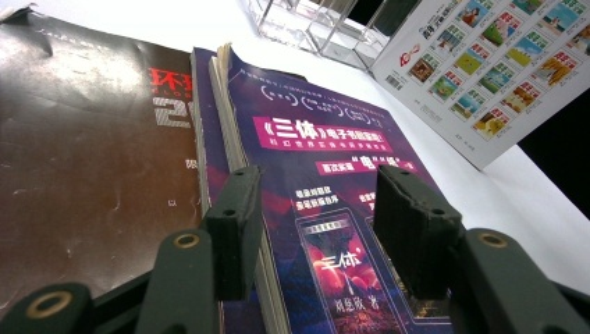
Let me know the depth of the point at (260,117). (Unit: cm)
approx. 18.2 cm
how far away is the point at (544,117) from the camera in this shot
(Unit: cm)
approx. 32.5 cm
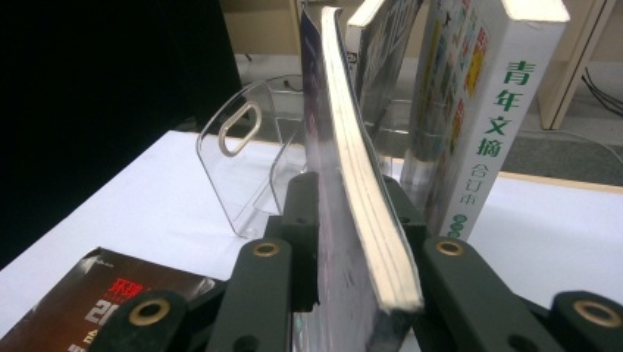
Let me know the depth of the point at (207,192). (Unit: cm)
approx. 46.6 cm
how far away is the point at (181,159) from the camera in this shot
(Unit: cm)
approx. 54.2 cm
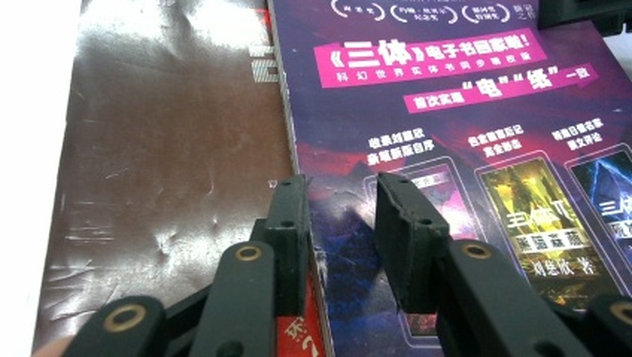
Let me know the depth of the point at (139,284). (Unit: cm)
approx. 9.3 cm
how far away is the point at (601,168) from the camera in this shot
(Unit: cm)
approx. 15.1 cm
